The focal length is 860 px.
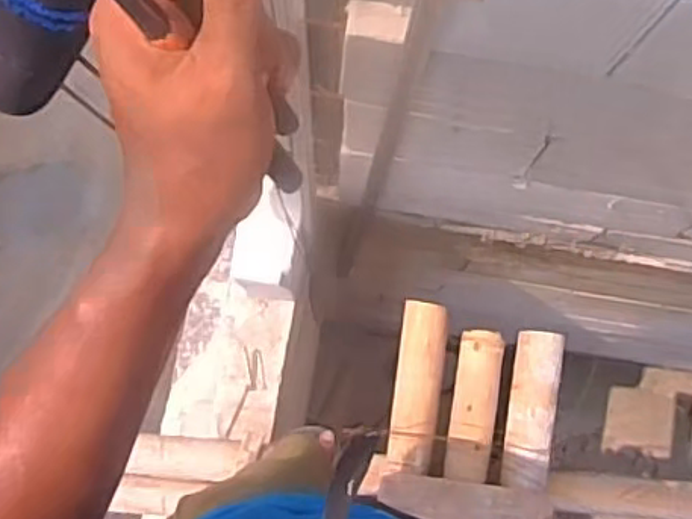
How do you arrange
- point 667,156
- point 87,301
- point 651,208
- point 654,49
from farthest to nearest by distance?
point 651,208, point 667,156, point 654,49, point 87,301

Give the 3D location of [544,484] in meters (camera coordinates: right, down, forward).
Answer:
(0.348, 0.396, 1.458)

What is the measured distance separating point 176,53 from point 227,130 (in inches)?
1.36

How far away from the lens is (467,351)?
1528 millimetres

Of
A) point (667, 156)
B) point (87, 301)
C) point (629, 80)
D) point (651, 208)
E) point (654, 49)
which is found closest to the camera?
point (87, 301)

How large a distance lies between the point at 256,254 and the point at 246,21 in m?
1.21

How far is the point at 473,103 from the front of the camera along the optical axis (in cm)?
111.6

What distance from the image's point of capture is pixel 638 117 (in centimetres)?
103.8

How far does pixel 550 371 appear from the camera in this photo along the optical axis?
1.50 meters

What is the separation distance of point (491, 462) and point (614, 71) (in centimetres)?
84.9

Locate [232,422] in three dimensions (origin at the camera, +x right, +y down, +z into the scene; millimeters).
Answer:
(-218, 319, 1662)

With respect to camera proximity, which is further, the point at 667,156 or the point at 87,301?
the point at 667,156

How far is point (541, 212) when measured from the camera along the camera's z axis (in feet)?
5.10

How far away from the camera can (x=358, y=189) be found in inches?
60.85

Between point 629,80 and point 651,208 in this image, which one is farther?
point 651,208

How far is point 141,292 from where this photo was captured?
0.39 m

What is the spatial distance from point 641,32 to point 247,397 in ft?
3.56

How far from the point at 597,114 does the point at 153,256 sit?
807 millimetres

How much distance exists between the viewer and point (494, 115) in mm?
1143

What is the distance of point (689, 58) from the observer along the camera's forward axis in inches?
34.17

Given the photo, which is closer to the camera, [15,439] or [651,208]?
[15,439]

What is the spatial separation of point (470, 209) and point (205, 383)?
731 millimetres

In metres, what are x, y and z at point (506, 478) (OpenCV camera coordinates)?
(0.291, 0.398, 1.510)
